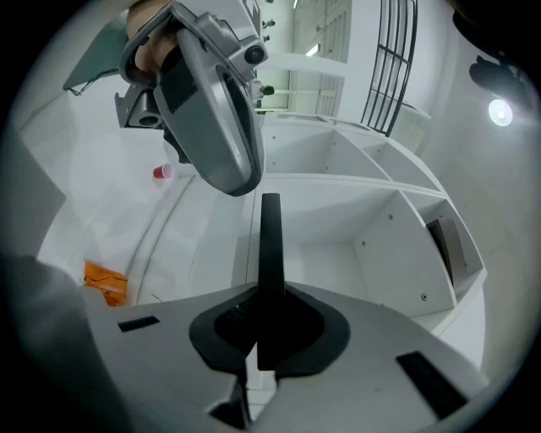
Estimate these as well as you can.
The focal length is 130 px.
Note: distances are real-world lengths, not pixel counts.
The spot at pixel (373, 145) and the spot at pixel (297, 243) are 64.2 centimeters apart.
The camera is separated from the spot at pixel (185, 241) by 43.2 centimeters.
Measured point to point, the spot at pixel (179, 235) and the spot at pixel (385, 220) are 68.6 centimeters apart.
The direct distance between the spot at pixel (214, 280) and the spot at pixel (185, 241) works out to 20.0 centimeters.
Seen from the camera, the spot at pixel (214, 280) lies at a depth of 35.4 centimeters.
The camera depth at the spot at pixel (374, 215) is 28.5 centimeters.
The camera is separated from the spot at pixel (373, 145) by 51.3 centimeters.
